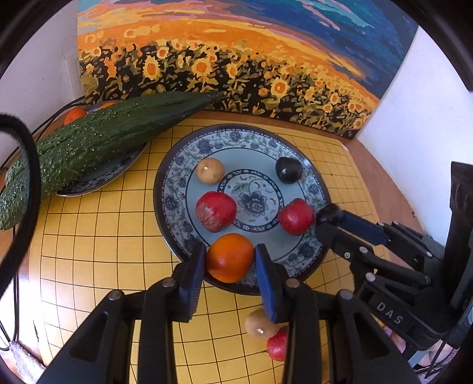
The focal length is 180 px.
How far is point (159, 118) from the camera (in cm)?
14.3
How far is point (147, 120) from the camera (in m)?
0.137
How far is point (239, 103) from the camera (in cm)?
23.0
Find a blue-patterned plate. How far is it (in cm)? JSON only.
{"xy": [177, 189], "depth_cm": 15.3}
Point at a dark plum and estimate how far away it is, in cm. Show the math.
Location: (288, 169)
Edge pixels: (286, 184), (290, 157)
Size in pixels = sqrt((290 - 286)^2 + (184 - 157)^2) = 27 px
Physical size: about 2.8 cm
Depth = focal length * physical size / size in pixels = 180 * 2.8 / 27 = 18.7 cm
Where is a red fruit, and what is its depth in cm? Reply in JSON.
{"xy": [278, 344], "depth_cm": 9.8}
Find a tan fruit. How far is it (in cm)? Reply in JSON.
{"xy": [260, 326], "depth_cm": 10.4}
